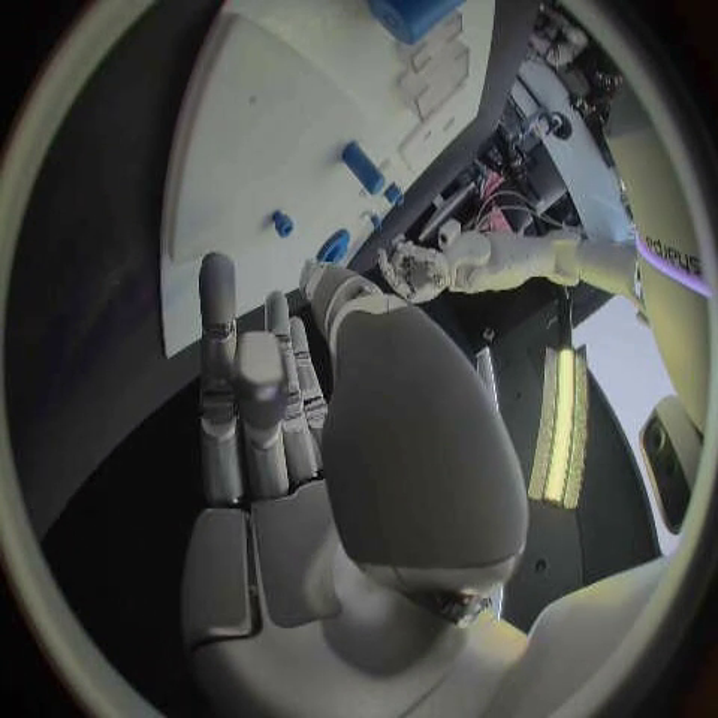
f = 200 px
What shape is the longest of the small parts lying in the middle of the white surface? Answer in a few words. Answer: A long cylinder
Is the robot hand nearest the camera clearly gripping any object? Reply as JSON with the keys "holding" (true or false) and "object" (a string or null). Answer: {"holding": false, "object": null}
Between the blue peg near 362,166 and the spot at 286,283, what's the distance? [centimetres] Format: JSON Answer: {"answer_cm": 18.9}
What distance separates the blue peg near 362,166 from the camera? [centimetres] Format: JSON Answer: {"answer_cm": 13.4}
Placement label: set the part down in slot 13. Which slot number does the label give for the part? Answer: The label says the part goes in slot 13.
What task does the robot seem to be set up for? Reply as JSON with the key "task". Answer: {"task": "handling small parts on a work surface"}
